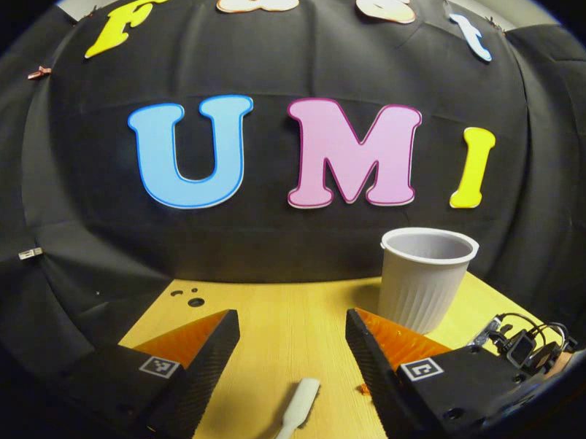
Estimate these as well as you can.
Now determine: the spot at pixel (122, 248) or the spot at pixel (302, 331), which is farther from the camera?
the spot at pixel (122, 248)
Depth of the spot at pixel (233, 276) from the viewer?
~67.2 centimeters
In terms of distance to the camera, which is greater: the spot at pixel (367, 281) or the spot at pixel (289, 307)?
the spot at pixel (367, 281)
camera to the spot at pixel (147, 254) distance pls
~62.7 centimeters
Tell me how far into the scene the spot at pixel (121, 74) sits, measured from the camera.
~41.9 centimeters
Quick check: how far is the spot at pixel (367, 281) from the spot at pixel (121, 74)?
~109.6 centimeters
